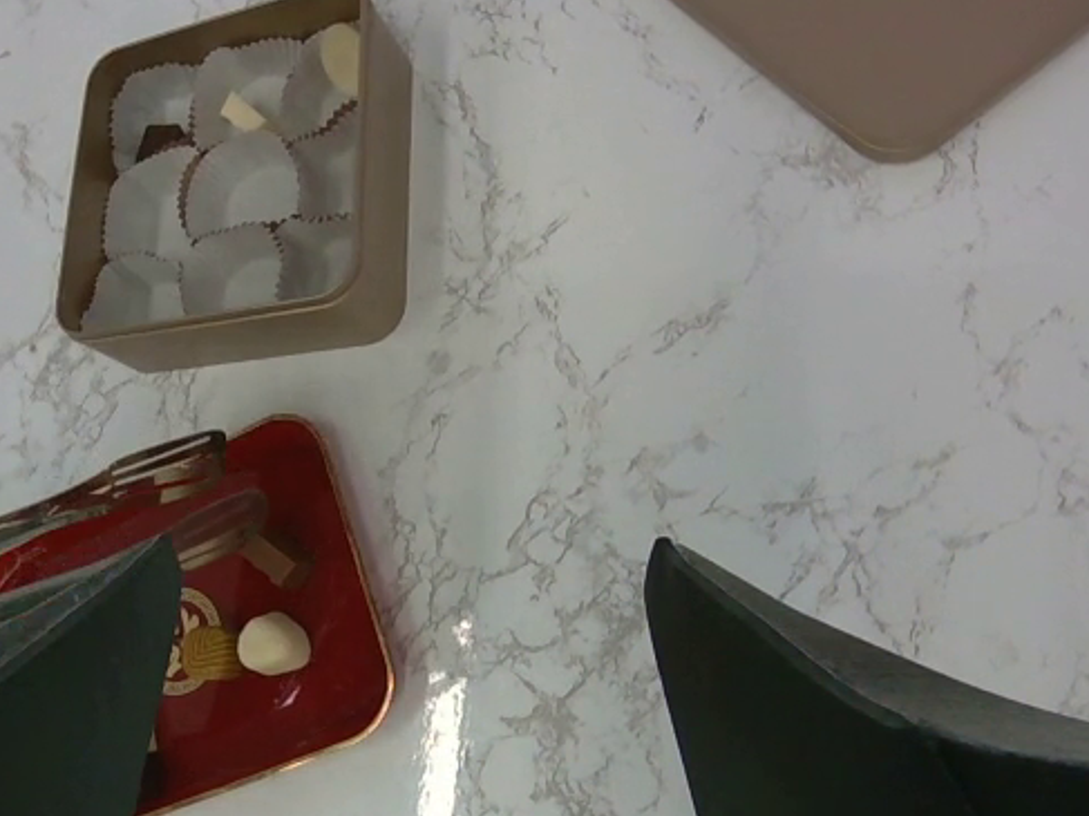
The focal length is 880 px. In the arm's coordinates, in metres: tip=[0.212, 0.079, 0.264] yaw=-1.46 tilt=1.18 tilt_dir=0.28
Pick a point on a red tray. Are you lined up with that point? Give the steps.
Red tray: at (231, 732)
Spot straight below the gripper: (640, 644)
Offset right in the picture ≈ -0.203 m
Offset up in the picture ≈ -0.038 m
Picture right, in the arm's axes = (cos(yaw), sin(yaw)) = (cos(-1.46), sin(-1.46)) = (0.111, -0.994)
Picture up, in the arm's axes = (-sin(yaw), cos(yaw)) = (0.994, 0.111)
Move = offset right * picture right + offset up * picture up = -0.203 * (0.111, -0.994) + (-0.038) * (0.994, 0.111) = (-0.060, 0.198) m
New position = tip + move = (0.212, 0.079) + (-0.060, 0.198) = (0.152, 0.277) m
Length of the move = sqrt((-0.060)^2 + 0.198^2) = 0.207 m
Lined up (within 0.02 m)? 0.207 >= 0.02, so no
